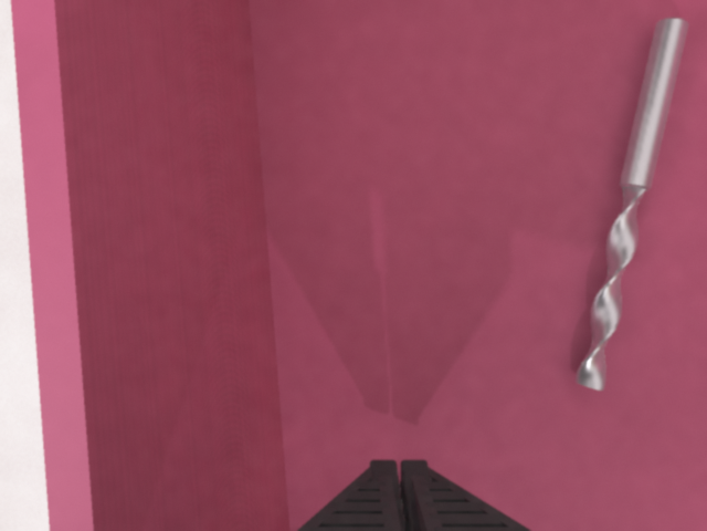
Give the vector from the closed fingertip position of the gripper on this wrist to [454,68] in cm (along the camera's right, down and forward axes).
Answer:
(1.4, -9.5, 0.8)

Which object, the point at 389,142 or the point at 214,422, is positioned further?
the point at 389,142

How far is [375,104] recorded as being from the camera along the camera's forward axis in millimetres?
143

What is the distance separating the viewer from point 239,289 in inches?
5.24

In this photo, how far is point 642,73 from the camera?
128mm

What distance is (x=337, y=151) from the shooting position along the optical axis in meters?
0.146

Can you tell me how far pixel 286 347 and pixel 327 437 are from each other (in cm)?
2.5

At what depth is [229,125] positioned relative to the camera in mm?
135

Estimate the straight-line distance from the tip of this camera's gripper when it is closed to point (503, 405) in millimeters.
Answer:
30

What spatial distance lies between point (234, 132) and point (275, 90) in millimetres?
21

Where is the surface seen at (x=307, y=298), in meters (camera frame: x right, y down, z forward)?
(-0.012, 0.008, 0.149)

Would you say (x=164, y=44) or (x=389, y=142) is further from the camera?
(x=389, y=142)

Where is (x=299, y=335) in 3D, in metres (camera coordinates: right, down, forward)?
(-0.014, 0.018, 0.149)

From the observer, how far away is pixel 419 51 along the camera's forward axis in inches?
5.53

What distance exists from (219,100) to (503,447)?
105 mm

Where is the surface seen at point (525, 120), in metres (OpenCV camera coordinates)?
(0.040, -0.034, 0.134)

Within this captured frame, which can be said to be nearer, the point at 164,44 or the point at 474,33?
the point at 164,44

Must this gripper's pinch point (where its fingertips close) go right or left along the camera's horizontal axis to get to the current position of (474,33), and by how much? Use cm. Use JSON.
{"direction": "right", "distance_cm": 1.9}

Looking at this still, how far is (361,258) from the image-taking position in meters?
0.145

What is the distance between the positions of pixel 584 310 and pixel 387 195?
5.4 centimetres

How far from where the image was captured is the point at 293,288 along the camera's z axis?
5.89 inches

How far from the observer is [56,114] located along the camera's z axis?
0.273ft

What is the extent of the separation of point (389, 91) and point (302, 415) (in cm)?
8.6
